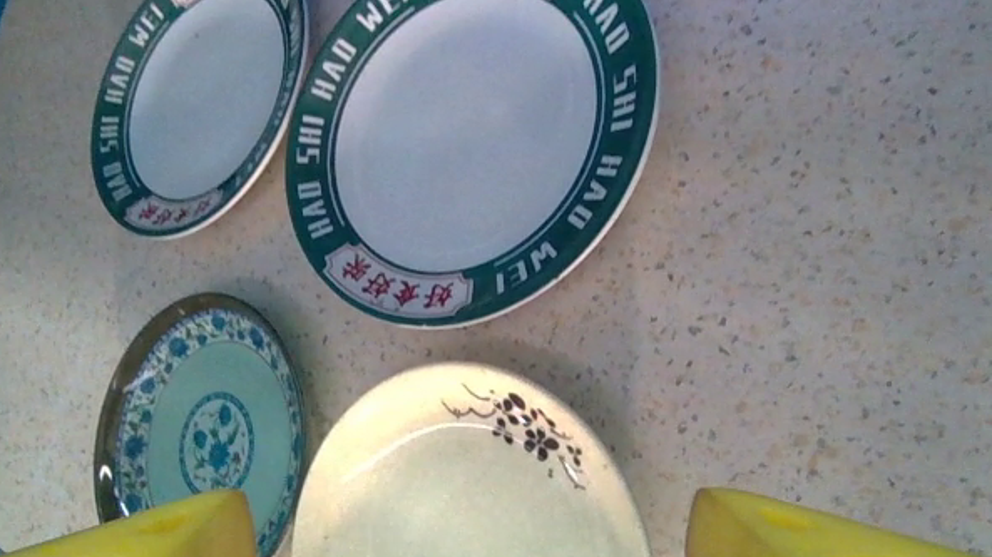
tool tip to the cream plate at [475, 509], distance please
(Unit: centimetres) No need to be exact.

The cream plate at [475, 509] is 17 centimeters away.

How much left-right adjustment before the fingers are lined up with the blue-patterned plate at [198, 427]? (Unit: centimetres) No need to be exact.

14 centimeters left, roughly.

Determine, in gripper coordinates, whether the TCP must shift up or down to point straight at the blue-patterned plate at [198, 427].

Shift down.

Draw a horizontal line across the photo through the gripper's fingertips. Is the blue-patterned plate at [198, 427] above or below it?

In the photo, the blue-patterned plate at [198, 427] is above the gripper's fingertips.

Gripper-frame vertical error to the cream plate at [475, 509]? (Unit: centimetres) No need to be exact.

Move 12 centimeters down.

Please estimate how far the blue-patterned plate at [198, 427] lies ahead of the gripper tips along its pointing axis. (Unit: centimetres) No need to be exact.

Still 20 centimeters.

